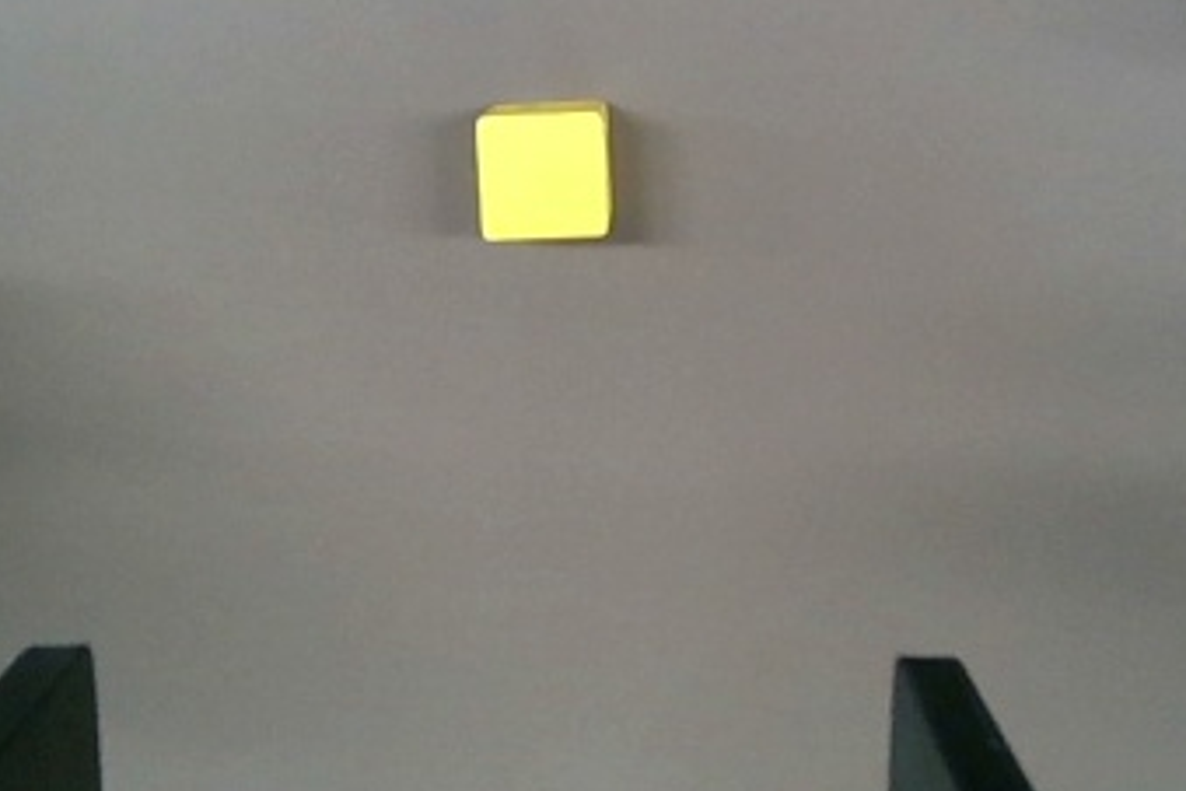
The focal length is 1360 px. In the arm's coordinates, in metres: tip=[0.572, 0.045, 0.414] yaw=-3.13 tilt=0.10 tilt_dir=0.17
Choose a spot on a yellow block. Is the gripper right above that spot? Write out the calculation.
Yellow block: pixel (544, 155)
Going straight down, the gripper lands at: (656, 209)
Offset right in the image ≈ -0.042 m
Offset up in the image ≈ 0.028 m
Image right, in the arm's axes = (cos(yaw), sin(yaw)) = (cos(-3.13), sin(-3.13)) = (-1.000, -0.012)
Image up, in the arm's axes = (-sin(yaw), cos(yaw)) = (0.012, -1.000)
Move = offset right × image right + offset up × image up = -0.042 × (-1.000, -0.012) + 0.028 × (0.012, -1.000) = (0.042, -0.027) m
New position = tip + move = (0.572, 0.045) + (0.042, -0.027) = (0.614, 0.018) m
Length of the move = √(0.042² + (-0.027)²) = 0.050 m
Lined up (within 0.02 m)? 0.050 ≥ 0.02, so no
